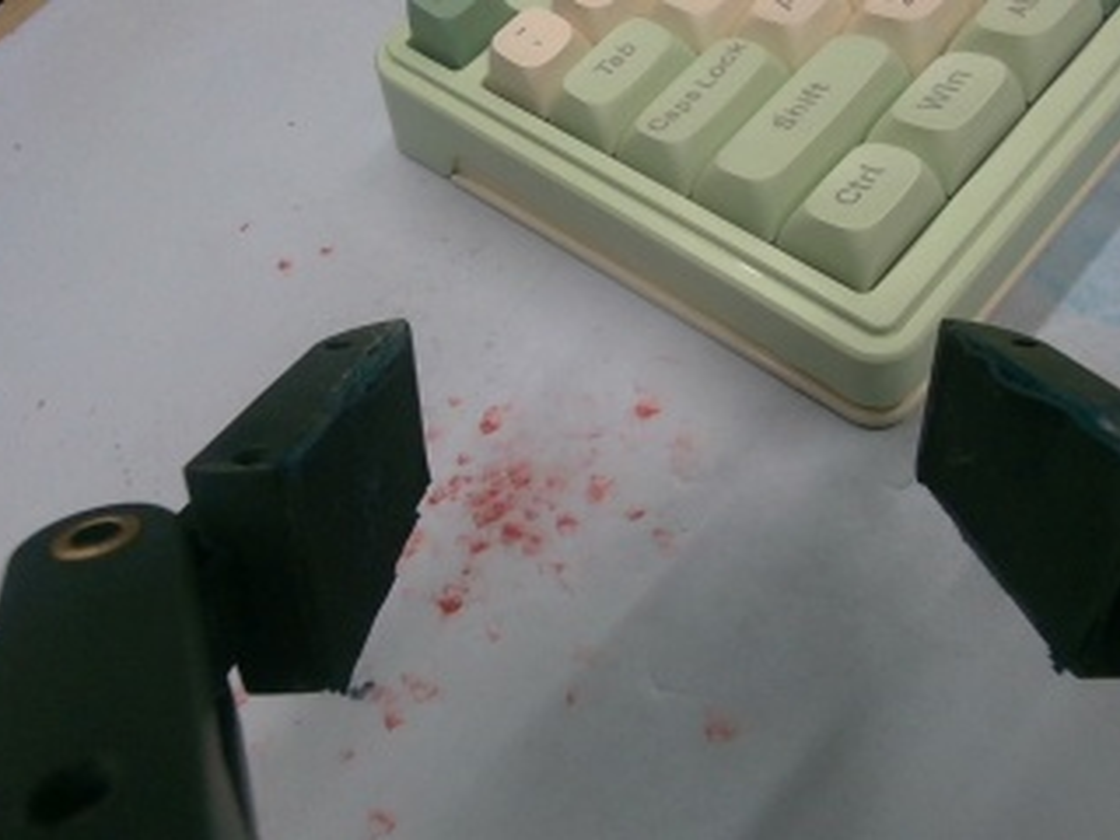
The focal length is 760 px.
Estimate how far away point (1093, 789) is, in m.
0.100
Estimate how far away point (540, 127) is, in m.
0.150
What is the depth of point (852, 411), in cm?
13.0
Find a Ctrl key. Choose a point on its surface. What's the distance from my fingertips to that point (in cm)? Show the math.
Where the fingertips would meet: at (667, 388), depth ~ 10.8 cm
Ctrl key: at (873, 204), depth ~ 11.7 cm
Forward = object depth - fingertip depth = 11.7 - 10.8 = 0.9 cm
Right of the fingertips ~ 3.2 cm
Down from the fingertips ~ -2.9 cm
Distance = sqrt(forward**2 + right**2 + down**2) = sqrt(0.9**2 + 3.2**2 + (-2.9)**2) = 4.4 cm
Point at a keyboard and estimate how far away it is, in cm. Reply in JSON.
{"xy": [810, 162], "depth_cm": 12.6}
